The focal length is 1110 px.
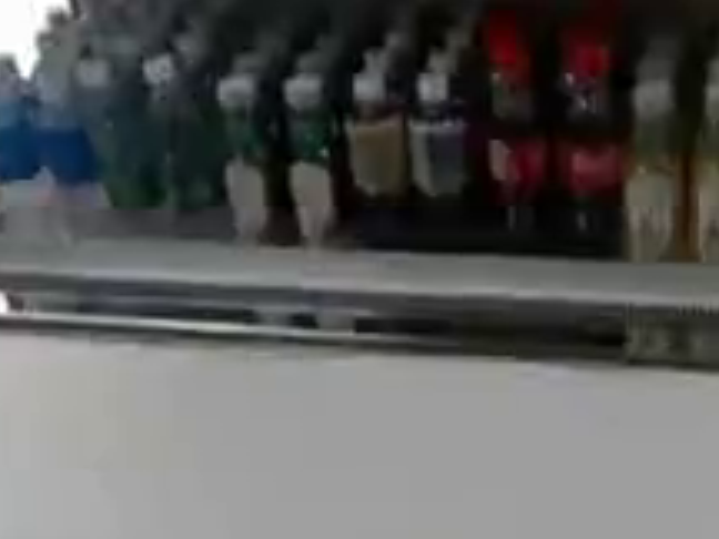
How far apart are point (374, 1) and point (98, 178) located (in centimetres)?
36.9

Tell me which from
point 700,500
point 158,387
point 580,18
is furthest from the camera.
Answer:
point 580,18

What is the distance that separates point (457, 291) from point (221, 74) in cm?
34.6

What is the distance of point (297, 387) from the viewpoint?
1.159 ft

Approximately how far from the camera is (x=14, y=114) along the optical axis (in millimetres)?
1300

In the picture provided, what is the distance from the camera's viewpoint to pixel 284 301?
1205 millimetres

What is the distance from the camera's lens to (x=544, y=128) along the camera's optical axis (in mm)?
1096

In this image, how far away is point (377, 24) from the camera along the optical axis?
1.285 meters

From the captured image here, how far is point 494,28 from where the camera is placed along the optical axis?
1138mm

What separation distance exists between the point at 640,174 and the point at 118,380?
804 millimetres

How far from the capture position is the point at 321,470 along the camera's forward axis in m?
0.316

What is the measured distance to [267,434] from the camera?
33.5 cm

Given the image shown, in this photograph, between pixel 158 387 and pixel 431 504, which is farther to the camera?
pixel 158 387

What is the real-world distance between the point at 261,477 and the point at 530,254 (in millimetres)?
873

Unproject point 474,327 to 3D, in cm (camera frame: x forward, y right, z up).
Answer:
(116.7, 12.4, -6.3)

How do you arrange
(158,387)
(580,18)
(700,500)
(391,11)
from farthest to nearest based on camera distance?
(391,11), (580,18), (158,387), (700,500)

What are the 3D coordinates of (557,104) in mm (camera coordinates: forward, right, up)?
(1095, 198, 162)

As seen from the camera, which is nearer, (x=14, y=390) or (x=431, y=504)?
(x=431, y=504)

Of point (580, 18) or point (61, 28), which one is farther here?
point (61, 28)

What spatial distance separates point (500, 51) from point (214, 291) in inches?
15.57

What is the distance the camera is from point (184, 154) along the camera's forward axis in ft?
4.065

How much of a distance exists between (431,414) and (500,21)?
34.75 inches

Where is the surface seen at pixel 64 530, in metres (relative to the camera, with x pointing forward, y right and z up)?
(0.311, -0.079, -0.072)
